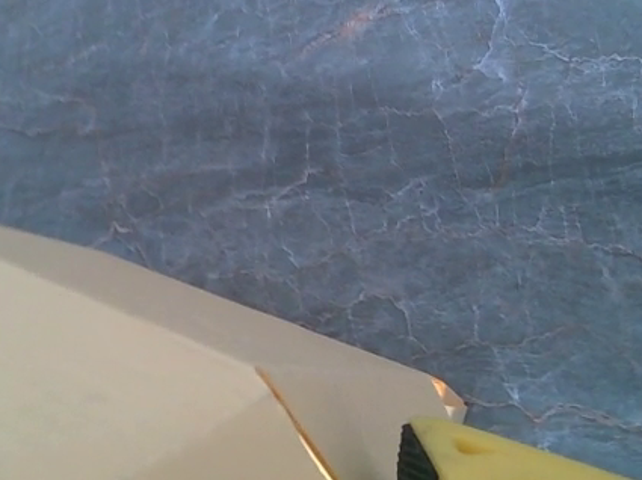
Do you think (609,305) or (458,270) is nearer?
(609,305)

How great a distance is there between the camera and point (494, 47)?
23.5 cm

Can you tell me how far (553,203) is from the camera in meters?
0.21

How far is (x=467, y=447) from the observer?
0.08m

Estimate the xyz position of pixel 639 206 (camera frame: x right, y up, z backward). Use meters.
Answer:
(0.105, 0.011, -0.200)

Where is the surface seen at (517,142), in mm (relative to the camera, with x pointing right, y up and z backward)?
(72, 36, -222)

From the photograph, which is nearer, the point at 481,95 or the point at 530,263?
the point at 530,263

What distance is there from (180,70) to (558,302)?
21.1 centimetres

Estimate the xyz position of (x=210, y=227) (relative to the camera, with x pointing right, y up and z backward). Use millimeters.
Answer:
(-50, 6, -266)

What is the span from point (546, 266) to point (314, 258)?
87mm

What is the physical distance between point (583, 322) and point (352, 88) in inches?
5.15

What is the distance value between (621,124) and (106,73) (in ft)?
0.84

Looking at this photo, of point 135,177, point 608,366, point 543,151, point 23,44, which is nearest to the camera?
point 608,366

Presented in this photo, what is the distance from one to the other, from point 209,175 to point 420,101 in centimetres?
10.2

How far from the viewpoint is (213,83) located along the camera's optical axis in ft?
0.95

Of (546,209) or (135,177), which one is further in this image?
(135,177)

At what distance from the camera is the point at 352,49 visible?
0.857 feet

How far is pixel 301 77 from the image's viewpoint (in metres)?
0.27

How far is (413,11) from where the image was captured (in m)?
0.26

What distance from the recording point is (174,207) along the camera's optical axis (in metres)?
0.28

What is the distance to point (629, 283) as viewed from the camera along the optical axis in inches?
7.70

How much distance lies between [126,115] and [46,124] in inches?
2.40

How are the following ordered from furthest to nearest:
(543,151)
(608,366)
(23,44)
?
(23,44)
(543,151)
(608,366)
